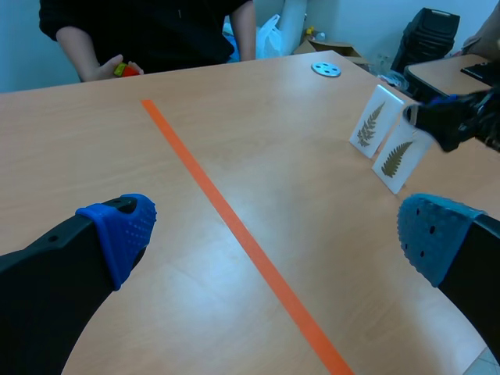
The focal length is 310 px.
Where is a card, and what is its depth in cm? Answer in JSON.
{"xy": [384, 105], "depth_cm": 49.6}
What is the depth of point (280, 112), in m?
0.584
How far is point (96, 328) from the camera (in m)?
0.290
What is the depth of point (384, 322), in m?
0.337
